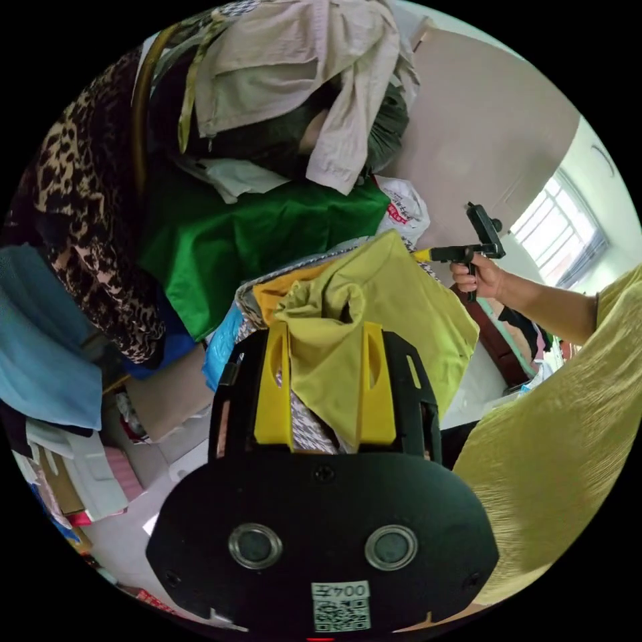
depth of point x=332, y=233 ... 42 cm
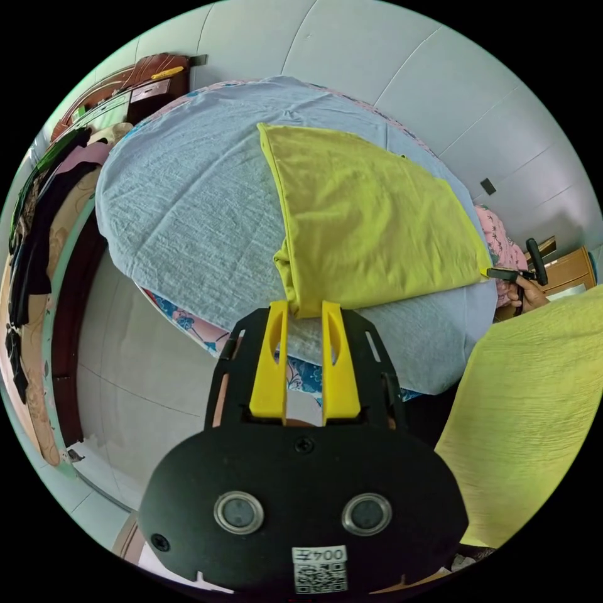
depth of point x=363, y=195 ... 28 cm
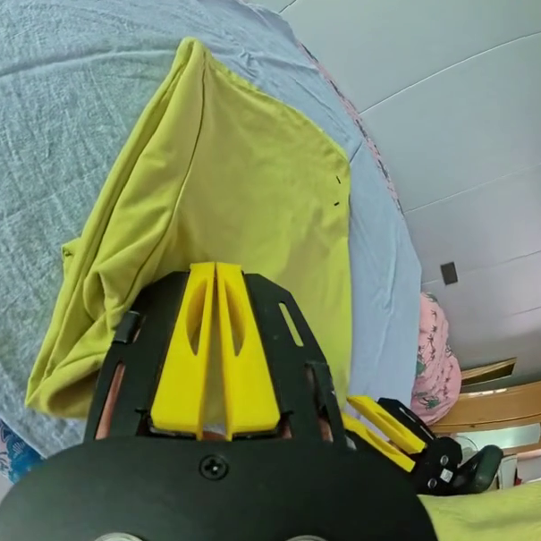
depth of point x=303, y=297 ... 30 cm
